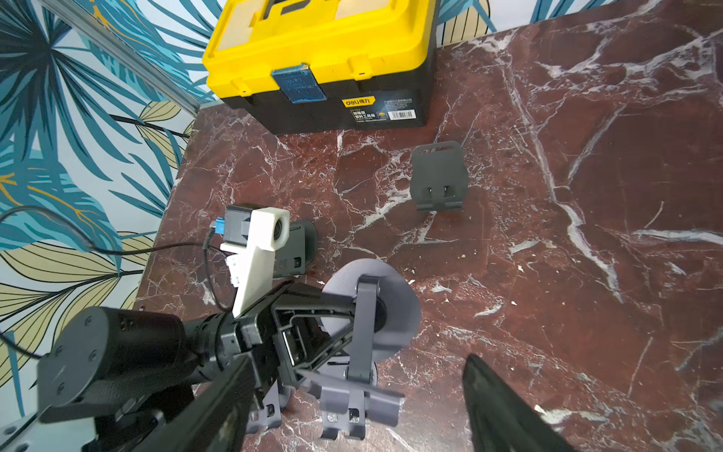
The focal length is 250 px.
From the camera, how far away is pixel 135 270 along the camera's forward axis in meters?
0.641

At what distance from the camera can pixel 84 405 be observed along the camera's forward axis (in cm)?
16.4

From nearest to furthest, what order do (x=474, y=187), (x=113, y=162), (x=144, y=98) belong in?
(x=474, y=187)
(x=113, y=162)
(x=144, y=98)

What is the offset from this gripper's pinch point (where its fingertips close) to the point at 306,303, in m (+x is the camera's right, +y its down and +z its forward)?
(-0.041, 0.011, 0.114)

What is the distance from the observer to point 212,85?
1.361 feet

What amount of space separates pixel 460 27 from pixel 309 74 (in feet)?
1.001

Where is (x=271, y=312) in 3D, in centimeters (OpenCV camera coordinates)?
(-6.7, 6.7, 20.5)

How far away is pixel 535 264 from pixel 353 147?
1.062ft

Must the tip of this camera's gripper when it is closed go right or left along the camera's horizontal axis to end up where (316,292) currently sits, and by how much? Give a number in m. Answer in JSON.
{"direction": "left", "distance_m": 0.036}

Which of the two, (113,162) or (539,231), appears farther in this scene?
(113,162)

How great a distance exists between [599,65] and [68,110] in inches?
37.32

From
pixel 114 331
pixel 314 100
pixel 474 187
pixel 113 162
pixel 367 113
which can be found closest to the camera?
pixel 114 331

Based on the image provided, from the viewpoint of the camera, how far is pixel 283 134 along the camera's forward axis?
53.8 centimetres

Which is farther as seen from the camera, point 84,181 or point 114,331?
point 84,181

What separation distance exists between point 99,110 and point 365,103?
0.622 meters

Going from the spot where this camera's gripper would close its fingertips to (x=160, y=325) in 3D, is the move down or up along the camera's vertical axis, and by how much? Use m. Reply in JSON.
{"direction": "down", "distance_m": 0.025}

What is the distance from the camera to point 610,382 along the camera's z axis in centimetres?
25.6

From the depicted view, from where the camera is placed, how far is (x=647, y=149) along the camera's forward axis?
0.301 m

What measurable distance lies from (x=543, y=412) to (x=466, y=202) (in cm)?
23.7

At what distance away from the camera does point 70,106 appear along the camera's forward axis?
52.9cm

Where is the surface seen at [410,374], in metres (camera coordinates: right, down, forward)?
(0.070, 0.181, 0.324)

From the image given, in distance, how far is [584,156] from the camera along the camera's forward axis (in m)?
0.323

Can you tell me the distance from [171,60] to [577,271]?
34.68 inches

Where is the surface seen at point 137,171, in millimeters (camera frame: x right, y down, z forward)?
(-550, -121, 640)

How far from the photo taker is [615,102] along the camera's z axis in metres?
0.328

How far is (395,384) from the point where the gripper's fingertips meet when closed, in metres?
0.277

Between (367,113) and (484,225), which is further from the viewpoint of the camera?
(367,113)
